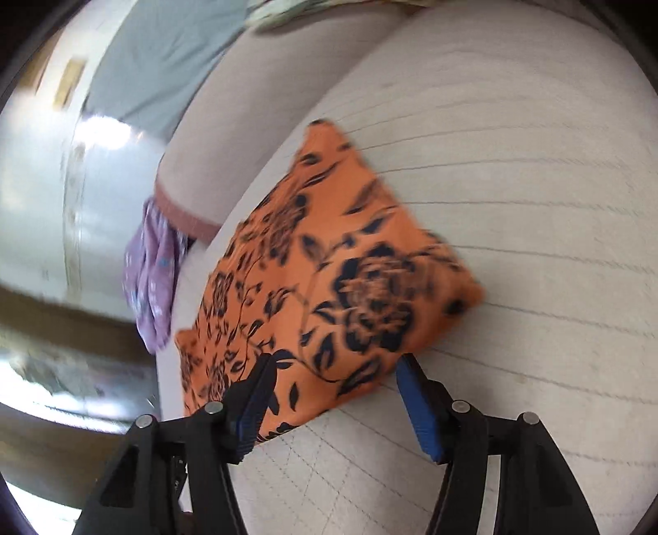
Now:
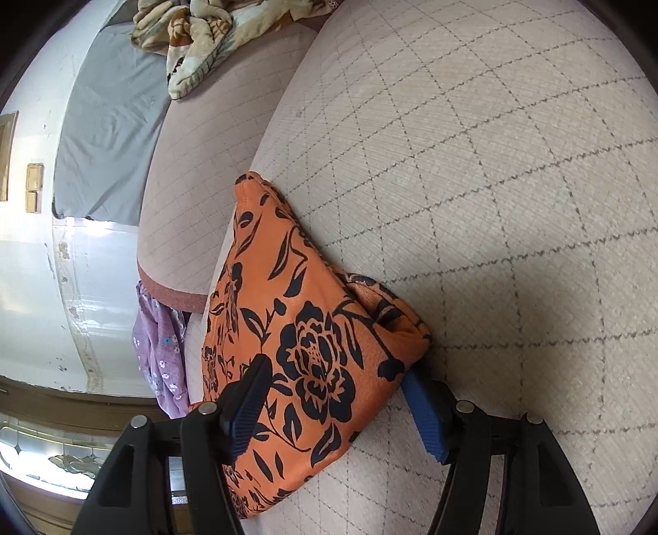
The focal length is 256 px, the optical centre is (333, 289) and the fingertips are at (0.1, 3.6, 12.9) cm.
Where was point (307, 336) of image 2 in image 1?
[373, 271]
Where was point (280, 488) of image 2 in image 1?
[284, 422]
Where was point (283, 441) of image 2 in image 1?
[308, 370]
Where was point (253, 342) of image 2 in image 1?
[303, 269]
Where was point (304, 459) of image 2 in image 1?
[329, 390]
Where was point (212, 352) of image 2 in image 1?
[227, 278]
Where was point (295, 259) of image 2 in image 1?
[377, 205]
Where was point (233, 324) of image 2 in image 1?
[274, 251]
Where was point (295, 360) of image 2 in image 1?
[350, 292]
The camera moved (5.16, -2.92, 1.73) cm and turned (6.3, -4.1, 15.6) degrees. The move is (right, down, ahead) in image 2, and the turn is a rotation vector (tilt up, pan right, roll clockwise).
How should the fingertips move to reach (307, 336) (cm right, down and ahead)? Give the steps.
Same point in image 1: (373, 271)
Lens distortion: small
With the camera's turn undone = (373, 271) rotated by (-6.3, 4.1, -15.6) degrees = (389, 286)
Parallax in x = 389 - 307 = 82 px
Pixels from centre = 389 - 333 = 56 px
Depth = (focal length × move right - pixels from centre × move ahead) / parallax = (256 × 5.16 - 56 × 1.73) / 82 = (1320.96 - 96.88) / 82 = 1224.08 / 82 = 14.9 cm
Right of the camera = (x - centre x) × depth / focal length = (307 - 333) × 14.9 / 256 = -1.5 cm
Down from the camera = (y - centre y) × depth / focal length = (336 - 289) × 14.9 / 256 = 2.7 cm
From the fingertips = (right, down, depth) - fingertips = (-1.5, 2.7, 14.9) - (0.1, 3.6, 12.9) = (-1.6, -0.9, 2.0) cm
Would closing now pinch that exact spot? no
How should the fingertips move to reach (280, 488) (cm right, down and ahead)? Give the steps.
Same point in image 1: (284, 422)
Lens distortion: too large to triangulate
Depth ≈ 16.5 cm
Right of the camera ≈ -4.5 cm
Down from the camera ≈ 17.0 cm
From the fingertips = (right, down, depth) - fingertips = (-4.5, 17.0, 16.5) - (0.1, 3.6, 12.9) = (-4.6, 13.4, 3.6) cm
Would closing now pinch that exact spot? no
